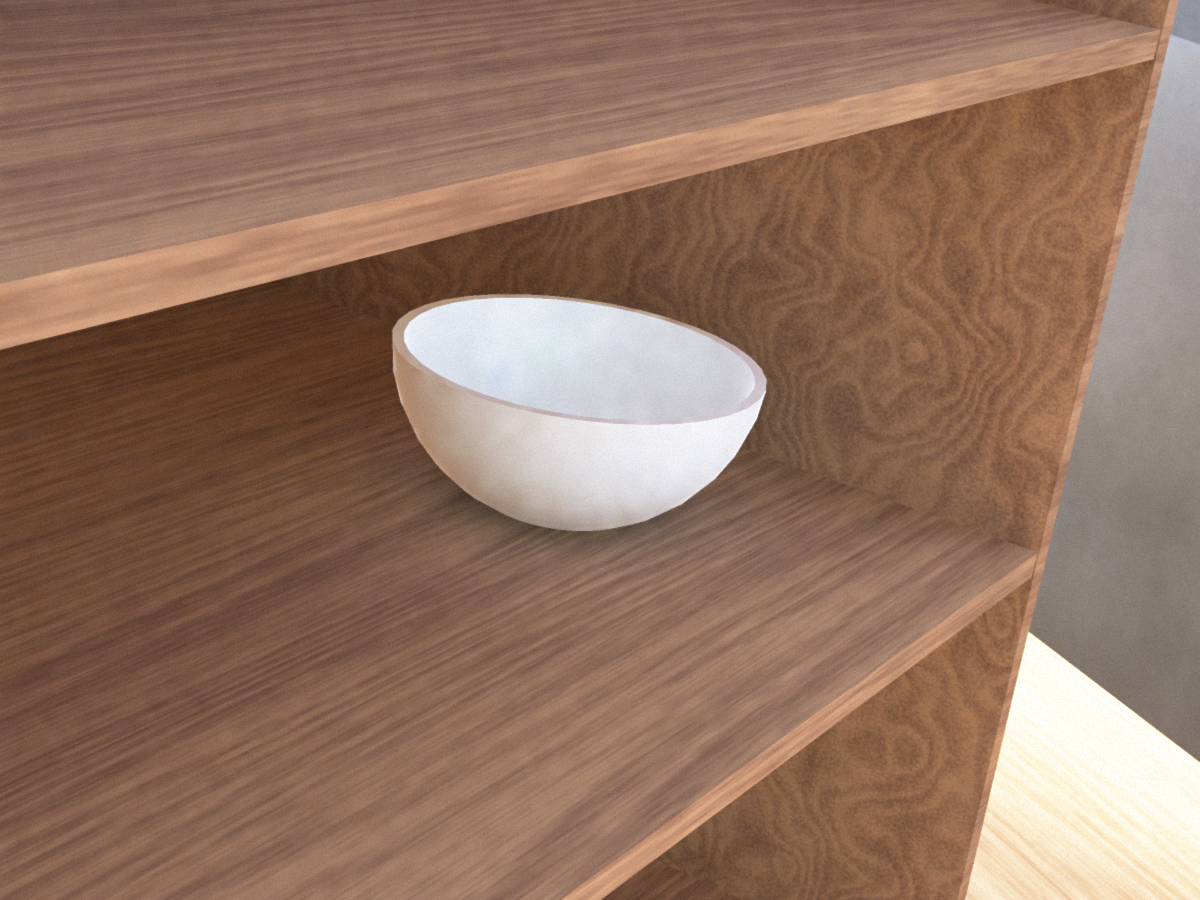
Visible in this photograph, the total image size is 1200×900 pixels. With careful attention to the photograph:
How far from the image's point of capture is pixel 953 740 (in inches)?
23.03

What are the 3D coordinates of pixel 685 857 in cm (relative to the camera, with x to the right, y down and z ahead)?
(2.6, 12.4, 64.5)

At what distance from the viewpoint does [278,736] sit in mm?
414

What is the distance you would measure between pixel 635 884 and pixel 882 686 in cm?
17.7

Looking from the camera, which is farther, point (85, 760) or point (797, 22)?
point (797, 22)

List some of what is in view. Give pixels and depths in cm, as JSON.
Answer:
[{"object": "bowl", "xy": [579, 380], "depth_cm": 57.5}]

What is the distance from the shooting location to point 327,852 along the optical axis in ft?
1.24

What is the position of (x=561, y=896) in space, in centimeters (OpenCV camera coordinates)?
(-0.7, 7.9, 37.6)

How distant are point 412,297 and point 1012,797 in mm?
274

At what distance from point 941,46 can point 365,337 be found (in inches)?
9.98

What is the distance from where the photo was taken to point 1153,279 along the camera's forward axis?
3.224ft

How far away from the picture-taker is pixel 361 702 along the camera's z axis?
43.1 cm

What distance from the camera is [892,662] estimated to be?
487 mm

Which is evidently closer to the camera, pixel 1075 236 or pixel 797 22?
pixel 797 22

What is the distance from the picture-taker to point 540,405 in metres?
0.57

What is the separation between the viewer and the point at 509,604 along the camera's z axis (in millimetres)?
484

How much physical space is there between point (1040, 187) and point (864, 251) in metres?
0.05

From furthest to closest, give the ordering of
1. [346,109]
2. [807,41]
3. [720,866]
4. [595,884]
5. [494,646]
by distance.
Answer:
[720,866] > [494,646] > [807,41] > [595,884] > [346,109]
